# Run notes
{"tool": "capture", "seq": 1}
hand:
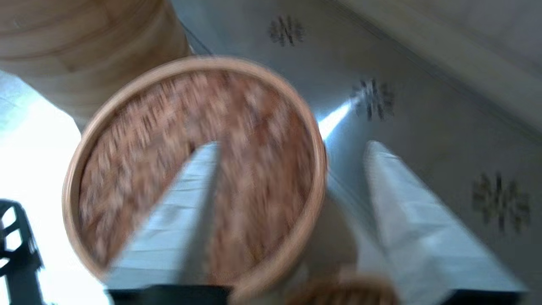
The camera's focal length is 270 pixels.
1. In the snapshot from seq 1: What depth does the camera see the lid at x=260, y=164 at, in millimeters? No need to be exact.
270
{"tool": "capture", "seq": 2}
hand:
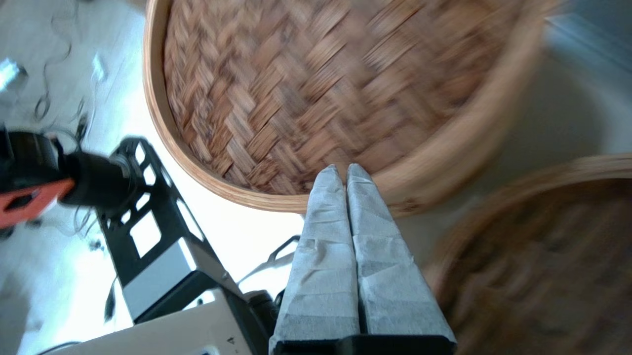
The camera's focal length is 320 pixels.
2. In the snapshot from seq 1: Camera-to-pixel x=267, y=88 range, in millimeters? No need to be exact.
307
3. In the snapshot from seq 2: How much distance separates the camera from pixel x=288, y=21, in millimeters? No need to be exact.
178
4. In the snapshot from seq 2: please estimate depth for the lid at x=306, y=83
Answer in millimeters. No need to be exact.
175
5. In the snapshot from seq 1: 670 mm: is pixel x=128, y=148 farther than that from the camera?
no
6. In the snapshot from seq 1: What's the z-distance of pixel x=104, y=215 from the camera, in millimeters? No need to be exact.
267
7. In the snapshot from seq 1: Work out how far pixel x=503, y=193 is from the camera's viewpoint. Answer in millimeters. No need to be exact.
400
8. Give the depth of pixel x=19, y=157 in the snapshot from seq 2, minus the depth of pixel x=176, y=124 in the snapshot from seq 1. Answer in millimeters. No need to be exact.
58
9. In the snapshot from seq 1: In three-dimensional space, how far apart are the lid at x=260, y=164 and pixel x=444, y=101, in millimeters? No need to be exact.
398
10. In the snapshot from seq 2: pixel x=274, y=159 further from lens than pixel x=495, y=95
yes
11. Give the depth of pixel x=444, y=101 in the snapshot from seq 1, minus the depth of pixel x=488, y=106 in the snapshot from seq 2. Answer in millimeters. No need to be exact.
348
